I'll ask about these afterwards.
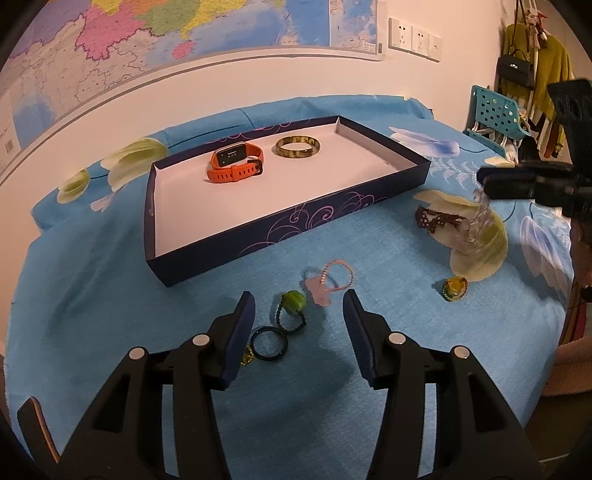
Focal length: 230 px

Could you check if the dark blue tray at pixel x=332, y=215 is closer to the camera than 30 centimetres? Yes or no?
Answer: yes
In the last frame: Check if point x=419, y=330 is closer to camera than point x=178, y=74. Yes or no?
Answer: yes
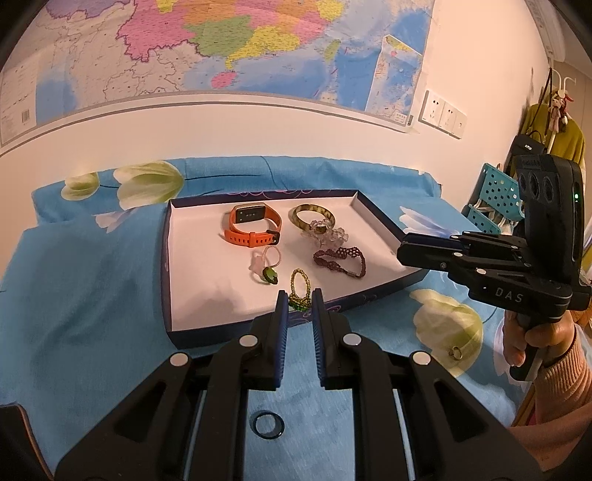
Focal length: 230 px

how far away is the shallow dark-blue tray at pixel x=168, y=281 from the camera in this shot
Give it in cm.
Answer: 17.5
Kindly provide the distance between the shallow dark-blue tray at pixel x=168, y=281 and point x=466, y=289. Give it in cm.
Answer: 38.1
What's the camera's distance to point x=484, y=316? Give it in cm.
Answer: 22.9
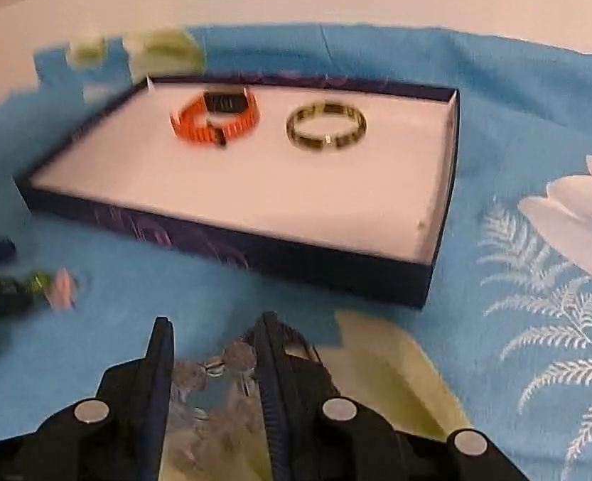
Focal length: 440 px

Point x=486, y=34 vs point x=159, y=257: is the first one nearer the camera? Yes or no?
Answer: no
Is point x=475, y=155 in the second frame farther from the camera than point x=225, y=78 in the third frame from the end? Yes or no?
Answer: yes
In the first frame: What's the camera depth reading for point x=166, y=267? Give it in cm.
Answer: 13.9
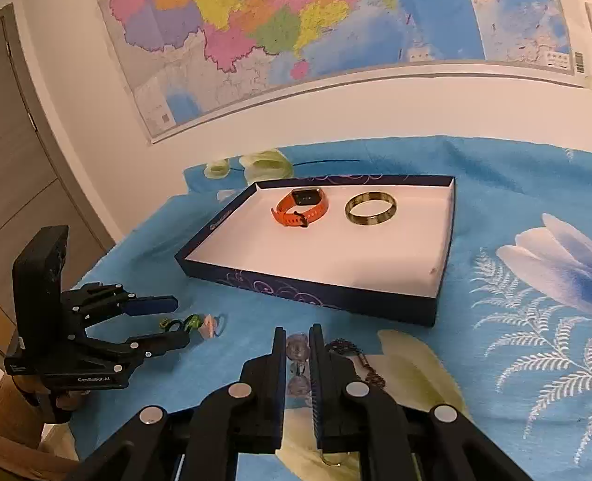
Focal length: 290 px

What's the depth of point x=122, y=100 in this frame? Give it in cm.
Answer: 64.1
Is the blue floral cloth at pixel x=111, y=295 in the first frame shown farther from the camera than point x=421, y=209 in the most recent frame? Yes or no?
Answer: no
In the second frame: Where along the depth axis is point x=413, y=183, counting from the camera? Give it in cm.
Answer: 55.0
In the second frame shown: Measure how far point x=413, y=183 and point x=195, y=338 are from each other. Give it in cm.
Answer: 60.4
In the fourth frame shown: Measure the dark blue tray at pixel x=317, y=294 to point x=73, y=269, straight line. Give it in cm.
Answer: 139.5
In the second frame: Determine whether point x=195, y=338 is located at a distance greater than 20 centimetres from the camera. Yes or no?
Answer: no
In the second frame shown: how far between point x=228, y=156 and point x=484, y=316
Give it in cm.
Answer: 47.6
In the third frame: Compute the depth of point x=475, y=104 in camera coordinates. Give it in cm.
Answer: 33.3
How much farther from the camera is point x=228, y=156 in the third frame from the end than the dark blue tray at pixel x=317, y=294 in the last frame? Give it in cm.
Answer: 12.7
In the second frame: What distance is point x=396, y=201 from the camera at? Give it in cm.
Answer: 44.3
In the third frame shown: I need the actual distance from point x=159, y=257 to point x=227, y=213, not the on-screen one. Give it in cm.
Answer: 5.2
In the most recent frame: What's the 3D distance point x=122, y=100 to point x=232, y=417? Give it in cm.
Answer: 88.0
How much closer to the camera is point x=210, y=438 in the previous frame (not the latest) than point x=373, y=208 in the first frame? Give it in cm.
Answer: 4.4
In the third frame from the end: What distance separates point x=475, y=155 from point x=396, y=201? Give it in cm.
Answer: 57.8
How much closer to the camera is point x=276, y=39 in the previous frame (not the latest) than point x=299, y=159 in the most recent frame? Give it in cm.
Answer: 6.6
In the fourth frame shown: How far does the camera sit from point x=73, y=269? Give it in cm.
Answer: 108.0
